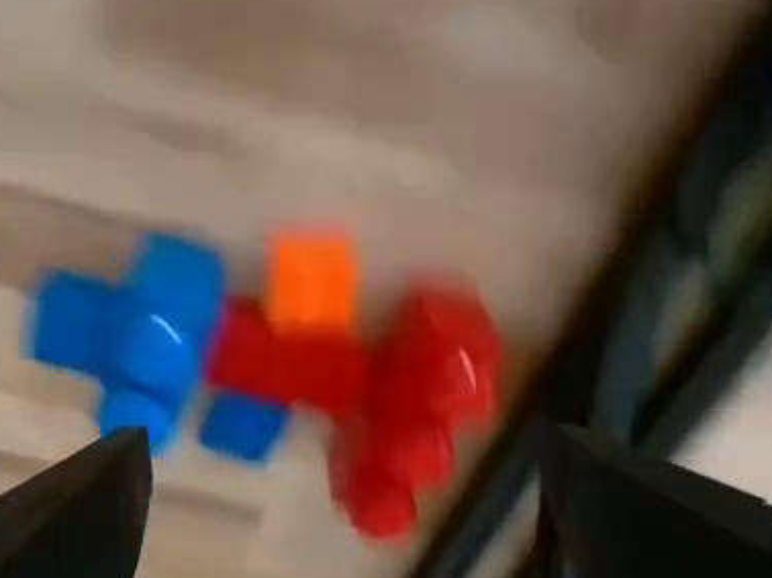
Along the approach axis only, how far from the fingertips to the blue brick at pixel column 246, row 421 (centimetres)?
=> 15.2 cm
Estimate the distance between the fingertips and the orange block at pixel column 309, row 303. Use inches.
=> 5.7 in
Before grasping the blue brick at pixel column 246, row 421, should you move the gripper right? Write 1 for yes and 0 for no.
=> 0
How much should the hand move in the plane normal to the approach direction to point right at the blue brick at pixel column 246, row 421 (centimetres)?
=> left by 3.0 cm, down by 7.4 cm
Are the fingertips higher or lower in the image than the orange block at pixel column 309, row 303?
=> lower
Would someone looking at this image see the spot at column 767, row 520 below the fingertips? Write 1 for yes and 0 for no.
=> 1
